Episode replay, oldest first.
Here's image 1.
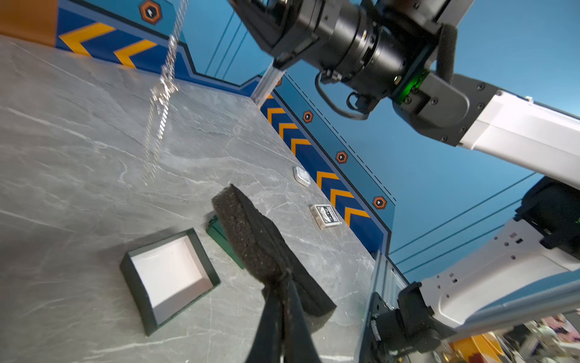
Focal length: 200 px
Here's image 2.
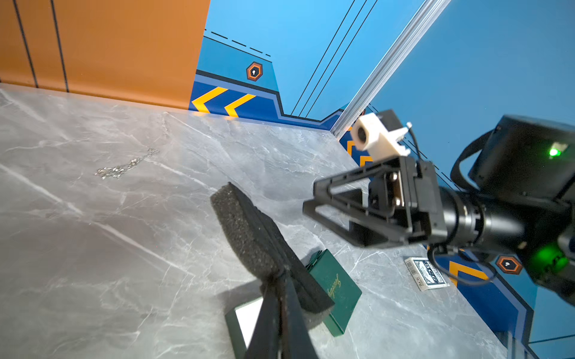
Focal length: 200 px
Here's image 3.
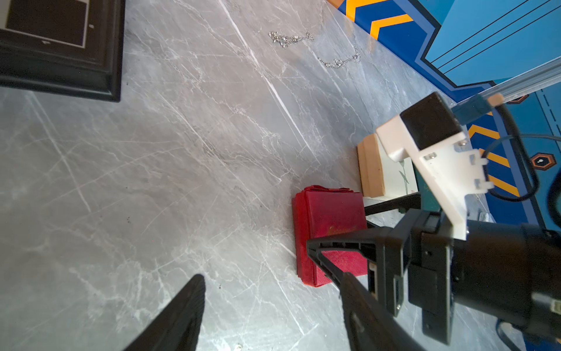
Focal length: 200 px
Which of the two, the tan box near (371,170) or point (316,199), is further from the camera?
The tan box near (371,170)
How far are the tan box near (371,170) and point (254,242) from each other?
~196 millimetres
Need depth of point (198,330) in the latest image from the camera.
~86 millimetres
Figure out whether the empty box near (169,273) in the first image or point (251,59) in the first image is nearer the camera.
The empty box near (169,273) in the first image
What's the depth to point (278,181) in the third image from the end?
~568 millimetres
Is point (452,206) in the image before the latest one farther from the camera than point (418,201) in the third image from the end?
No
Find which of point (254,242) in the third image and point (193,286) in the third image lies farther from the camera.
Point (254,242) in the third image
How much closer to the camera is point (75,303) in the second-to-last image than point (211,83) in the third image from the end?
487 millimetres
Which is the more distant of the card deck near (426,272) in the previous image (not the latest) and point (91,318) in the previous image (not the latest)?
The card deck near (426,272) in the previous image (not the latest)
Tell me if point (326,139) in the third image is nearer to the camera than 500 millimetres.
Yes
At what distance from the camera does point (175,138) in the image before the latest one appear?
~383 millimetres
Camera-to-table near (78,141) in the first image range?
~286 millimetres
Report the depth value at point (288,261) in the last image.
~212 millimetres
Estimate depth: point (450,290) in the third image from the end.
~333 millimetres
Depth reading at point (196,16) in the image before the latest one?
~366 millimetres
